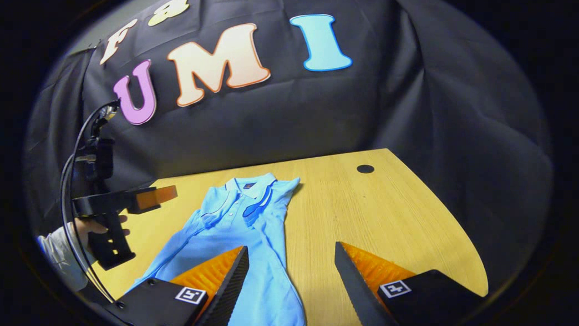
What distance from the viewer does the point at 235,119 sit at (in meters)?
0.590

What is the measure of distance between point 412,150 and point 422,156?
82mm

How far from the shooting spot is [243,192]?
482 mm

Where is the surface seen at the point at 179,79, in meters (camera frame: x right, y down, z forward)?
(-0.403, -0.358, 0.495)

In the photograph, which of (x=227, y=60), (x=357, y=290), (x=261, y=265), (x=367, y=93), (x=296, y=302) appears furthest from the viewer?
(x=367, y=93)

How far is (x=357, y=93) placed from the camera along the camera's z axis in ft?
1.819

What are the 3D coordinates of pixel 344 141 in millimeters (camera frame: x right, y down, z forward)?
(204, -93, 638)

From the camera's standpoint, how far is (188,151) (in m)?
0.643

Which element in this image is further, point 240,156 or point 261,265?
point 240,156

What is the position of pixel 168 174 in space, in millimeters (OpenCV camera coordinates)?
(-553, 52, 671)

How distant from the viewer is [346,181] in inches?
18.18

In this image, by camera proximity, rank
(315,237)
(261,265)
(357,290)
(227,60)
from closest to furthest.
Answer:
(357,290)
(261,265)
(315,237)
(227,60)

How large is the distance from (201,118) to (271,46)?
38.4 centimetres

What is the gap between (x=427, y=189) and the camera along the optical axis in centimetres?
33.7

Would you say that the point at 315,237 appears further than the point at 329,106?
No

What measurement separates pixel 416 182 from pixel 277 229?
1.230 ft

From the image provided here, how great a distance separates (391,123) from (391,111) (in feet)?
0.172

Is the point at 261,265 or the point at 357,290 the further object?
the point at 261,265

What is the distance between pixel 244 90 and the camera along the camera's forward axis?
544 millimetres

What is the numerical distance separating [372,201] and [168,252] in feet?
1.601

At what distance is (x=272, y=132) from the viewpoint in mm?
616

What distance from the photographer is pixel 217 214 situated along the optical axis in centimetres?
39.9

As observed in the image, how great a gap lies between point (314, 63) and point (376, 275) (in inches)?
24.74
